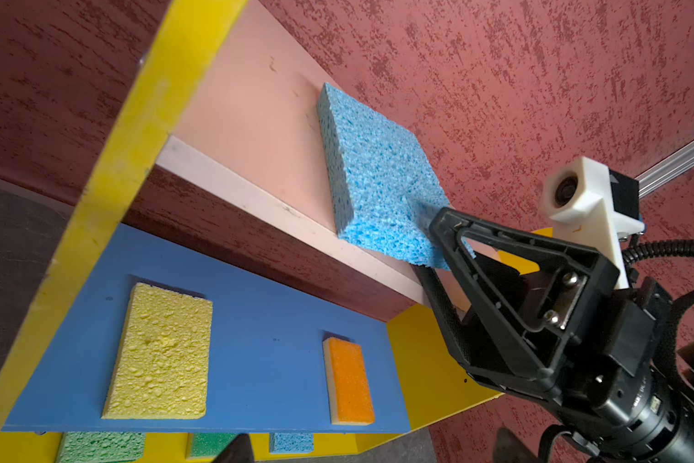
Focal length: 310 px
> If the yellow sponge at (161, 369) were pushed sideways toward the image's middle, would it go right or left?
right
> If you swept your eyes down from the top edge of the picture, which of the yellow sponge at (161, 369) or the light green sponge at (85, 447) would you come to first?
the yellow sponge
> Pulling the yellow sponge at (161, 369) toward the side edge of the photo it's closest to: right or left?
left
